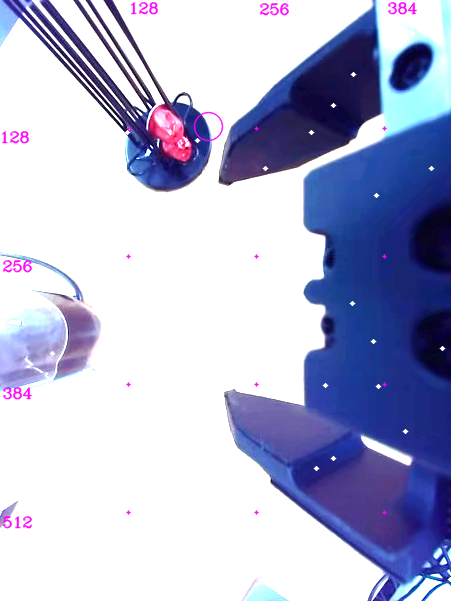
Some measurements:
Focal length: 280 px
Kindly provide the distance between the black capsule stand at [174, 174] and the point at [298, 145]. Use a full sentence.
As the crow flies, the black capsule stand at [174, 174] to the point at [298, 145] is 27.6 cm.

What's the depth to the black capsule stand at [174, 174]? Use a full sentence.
Seen from the camera, the black capsule stand at [174, 174] lies at a depth of 33.4 cm.

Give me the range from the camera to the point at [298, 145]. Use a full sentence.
The point at [298, 145] has a depth from the camera of 9.2 cm.

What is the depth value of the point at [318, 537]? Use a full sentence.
Seen from the camera, the point at [318, 537] lies at a depth of 28.4 cm.

